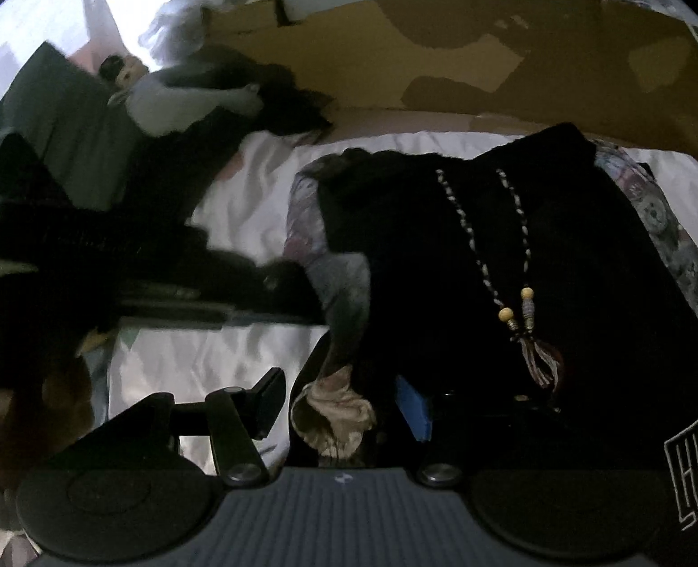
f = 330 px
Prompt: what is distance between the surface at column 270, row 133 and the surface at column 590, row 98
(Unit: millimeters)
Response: 500 mm

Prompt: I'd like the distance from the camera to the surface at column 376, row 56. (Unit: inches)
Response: 19.2 in

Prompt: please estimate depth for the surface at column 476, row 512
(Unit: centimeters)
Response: 4.4 cm

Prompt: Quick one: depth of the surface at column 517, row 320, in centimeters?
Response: 22.4 cm

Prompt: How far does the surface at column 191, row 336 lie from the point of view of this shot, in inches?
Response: 13.1 in

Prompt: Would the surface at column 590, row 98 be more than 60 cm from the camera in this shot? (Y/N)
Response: N

